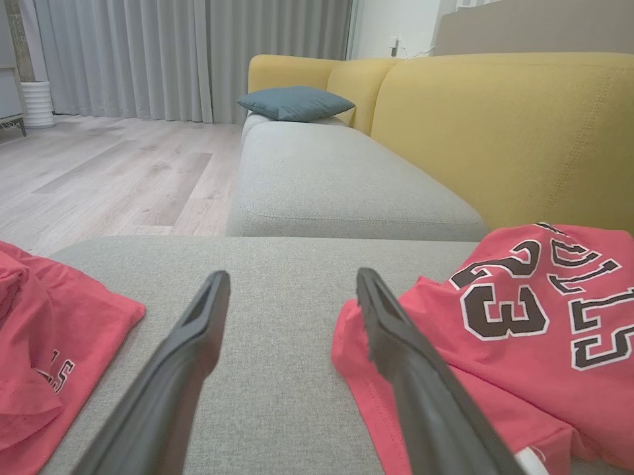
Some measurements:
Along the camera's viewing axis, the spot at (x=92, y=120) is 3.07m out.
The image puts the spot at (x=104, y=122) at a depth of 3.06m.
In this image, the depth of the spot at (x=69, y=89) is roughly 3.17m.
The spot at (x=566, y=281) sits 0.29m from the camera.
